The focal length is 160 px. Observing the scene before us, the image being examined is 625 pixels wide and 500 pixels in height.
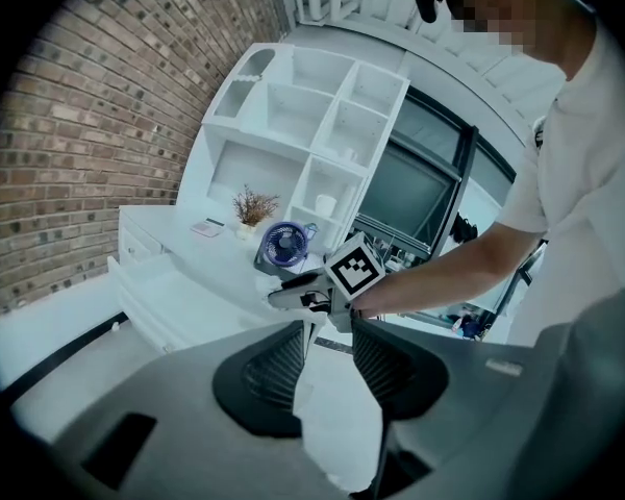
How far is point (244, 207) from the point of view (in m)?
0.706

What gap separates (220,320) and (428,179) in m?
1.848

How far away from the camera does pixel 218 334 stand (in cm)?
37.5

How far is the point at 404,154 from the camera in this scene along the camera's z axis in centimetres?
116.3

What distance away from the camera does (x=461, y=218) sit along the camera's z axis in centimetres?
118.7

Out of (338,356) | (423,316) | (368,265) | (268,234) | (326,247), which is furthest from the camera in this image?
(423,316)

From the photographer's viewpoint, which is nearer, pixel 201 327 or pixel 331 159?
pixel 201 327

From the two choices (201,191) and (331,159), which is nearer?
(331,159)

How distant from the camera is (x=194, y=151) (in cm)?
72.3

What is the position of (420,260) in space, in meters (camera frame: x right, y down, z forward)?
(1.040, 0.112, 1.322)

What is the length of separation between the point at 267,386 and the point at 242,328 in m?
0.438

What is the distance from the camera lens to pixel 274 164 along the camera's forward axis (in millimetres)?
948

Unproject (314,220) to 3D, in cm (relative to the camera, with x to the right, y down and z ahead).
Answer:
(0.7, -15.2, 78.8)

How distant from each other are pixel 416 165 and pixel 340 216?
1.026 m

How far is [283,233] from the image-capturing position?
538 millimetres

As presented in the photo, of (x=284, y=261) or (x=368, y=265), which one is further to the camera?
(x=284, y=261)

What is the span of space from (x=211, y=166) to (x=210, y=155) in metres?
0.076

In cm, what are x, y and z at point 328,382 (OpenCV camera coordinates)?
(10.0, 94.3, 91.9)

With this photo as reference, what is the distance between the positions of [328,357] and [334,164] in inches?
53.28

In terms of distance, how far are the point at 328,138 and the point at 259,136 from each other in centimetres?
38.8

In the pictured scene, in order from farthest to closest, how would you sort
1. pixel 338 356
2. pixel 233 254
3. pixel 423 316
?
pixel 423 316
pixel 338 356
pixel 233 254

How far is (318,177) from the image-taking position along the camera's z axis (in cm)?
92.1

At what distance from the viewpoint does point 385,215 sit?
137.2 centimetres
